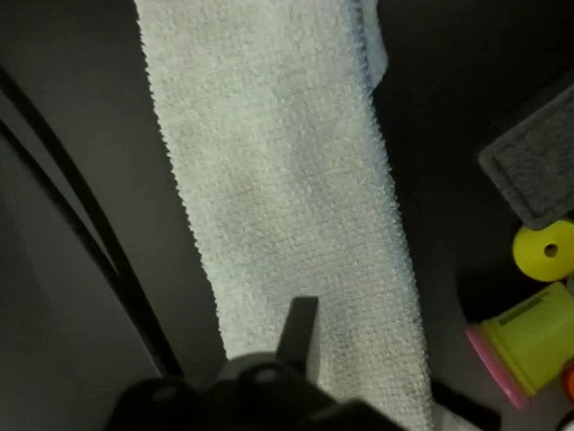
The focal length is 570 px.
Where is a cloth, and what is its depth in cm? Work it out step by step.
Position in the image: (285, 157)
Edges: (194, 237), (394, 187)
Size in pixels = sqrt((394 - 194)**2 + (237 - 187)**2) = 206 px
Actual size ~ 10.7 cm
Depth = focal length * actual size / size in pixels = 570 * 10.7 / 206 = 29.6 cm
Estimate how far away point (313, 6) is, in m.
0.25
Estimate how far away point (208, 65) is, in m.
0.27
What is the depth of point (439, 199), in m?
0.30
